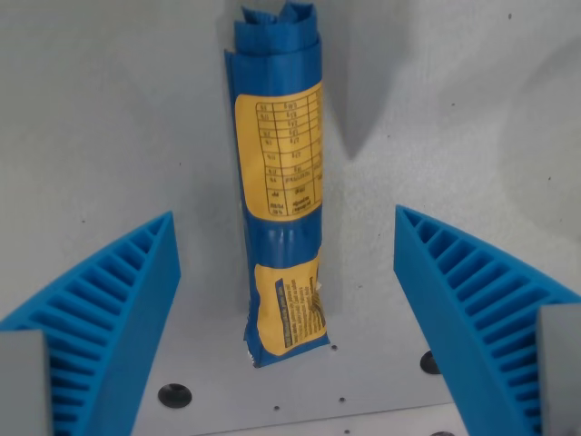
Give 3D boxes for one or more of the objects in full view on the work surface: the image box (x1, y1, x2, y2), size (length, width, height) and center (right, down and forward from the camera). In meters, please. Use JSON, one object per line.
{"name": "blue and yellow wrapper", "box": [225, 3, 329, 367], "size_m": [0.151, 0.035, 0.034], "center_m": [-0.004, -0.006, 0.227]}

